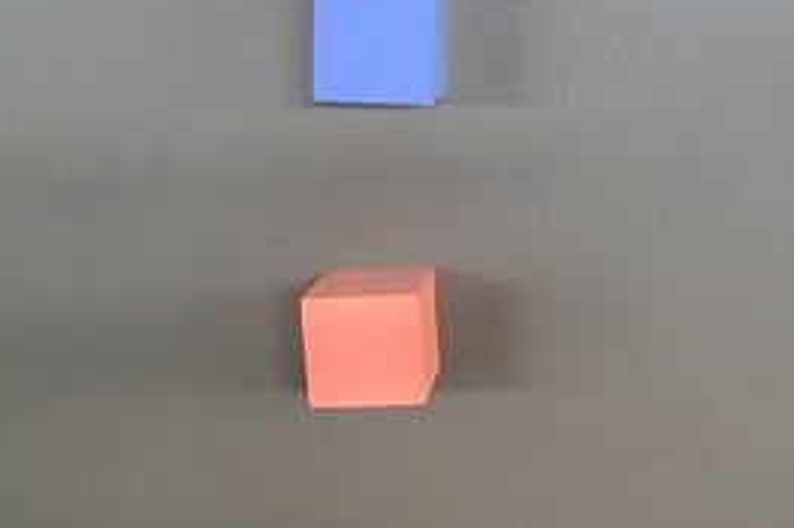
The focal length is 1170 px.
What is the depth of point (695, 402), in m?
0.678
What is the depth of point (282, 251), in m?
0.670
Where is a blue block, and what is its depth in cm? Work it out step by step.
Location: (378, 28)
Endpoints: (315, 43), (445, 43)
Span in the image = 445 - 315 = 130 px
True span ≈ 6.5 cm
Depth = focal length * true span / span in the image = 1170 * 6.5 / 130 = 58.5 cm
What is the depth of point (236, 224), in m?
0.668
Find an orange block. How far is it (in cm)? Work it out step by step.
Location: (369, 339)
Endpoints: (303, 337), (436, 337)
Span in the image = 436 - 303 = 133 px
True span ≈ 6.9 cm
Depth = focal length * true span / span in the image = 1170 * 6.9 / 133 = 60.7 cm
